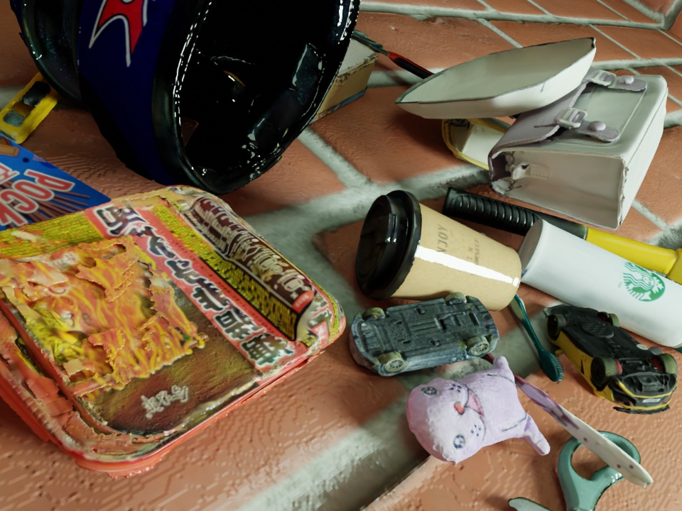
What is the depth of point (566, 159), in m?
0.64
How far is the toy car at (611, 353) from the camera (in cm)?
57.3
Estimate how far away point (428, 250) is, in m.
0.51
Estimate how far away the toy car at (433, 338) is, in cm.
51.0
